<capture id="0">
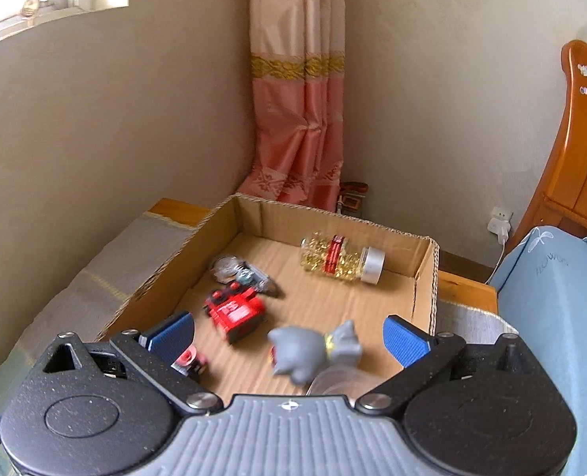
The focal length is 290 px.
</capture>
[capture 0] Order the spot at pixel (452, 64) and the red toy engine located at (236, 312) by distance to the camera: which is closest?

red toy engine located at (236, 312)

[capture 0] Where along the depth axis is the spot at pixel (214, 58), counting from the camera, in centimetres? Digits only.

56.5

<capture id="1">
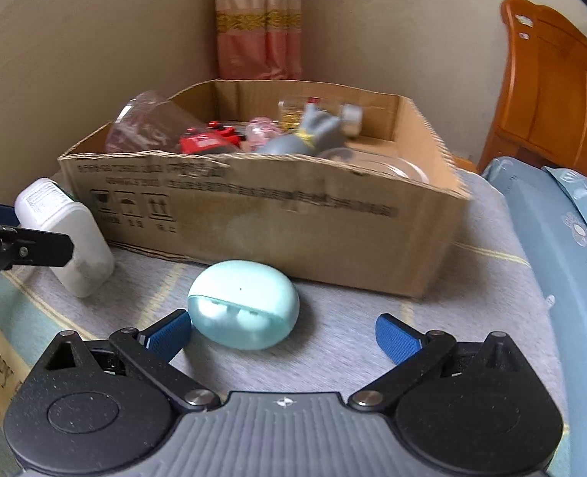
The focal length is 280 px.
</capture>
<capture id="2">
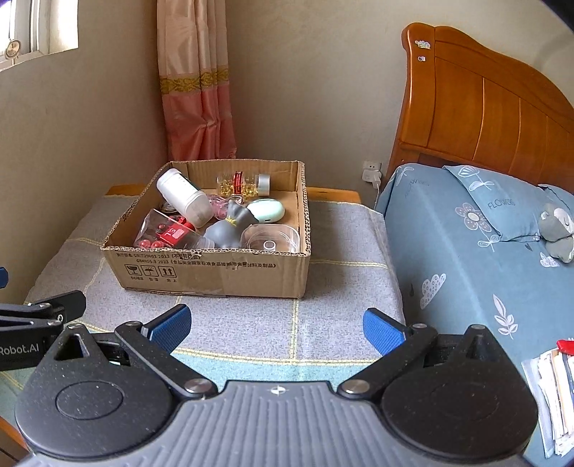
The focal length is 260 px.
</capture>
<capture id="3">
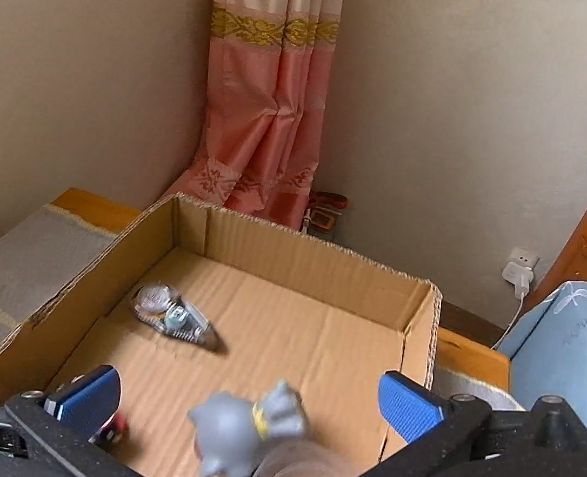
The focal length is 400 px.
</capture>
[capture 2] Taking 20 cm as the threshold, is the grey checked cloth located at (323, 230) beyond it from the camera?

yep

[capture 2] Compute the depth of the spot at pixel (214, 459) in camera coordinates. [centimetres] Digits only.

3.5

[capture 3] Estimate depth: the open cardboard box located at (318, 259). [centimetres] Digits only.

34.7

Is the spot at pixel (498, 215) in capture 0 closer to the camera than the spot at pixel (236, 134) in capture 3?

nope

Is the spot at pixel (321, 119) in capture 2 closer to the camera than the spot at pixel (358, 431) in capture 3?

nope

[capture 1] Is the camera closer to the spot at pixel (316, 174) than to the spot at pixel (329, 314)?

yep

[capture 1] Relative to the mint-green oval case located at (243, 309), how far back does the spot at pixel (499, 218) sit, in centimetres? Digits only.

12.1

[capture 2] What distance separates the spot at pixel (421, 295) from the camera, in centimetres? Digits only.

68.6

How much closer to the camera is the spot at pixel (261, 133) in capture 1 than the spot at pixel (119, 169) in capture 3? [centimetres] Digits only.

39.1

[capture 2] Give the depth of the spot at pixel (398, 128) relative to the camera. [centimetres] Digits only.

96.3

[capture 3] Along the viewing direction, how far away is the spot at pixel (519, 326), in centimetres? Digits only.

87.3

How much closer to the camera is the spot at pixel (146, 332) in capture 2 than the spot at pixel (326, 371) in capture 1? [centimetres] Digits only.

4.3

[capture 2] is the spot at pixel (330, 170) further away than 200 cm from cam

nope

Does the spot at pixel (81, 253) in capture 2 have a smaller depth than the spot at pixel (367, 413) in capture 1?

nope

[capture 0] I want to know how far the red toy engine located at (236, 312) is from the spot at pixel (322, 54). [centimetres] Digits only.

60.8

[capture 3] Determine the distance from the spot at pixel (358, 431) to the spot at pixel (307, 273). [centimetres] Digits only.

14.6

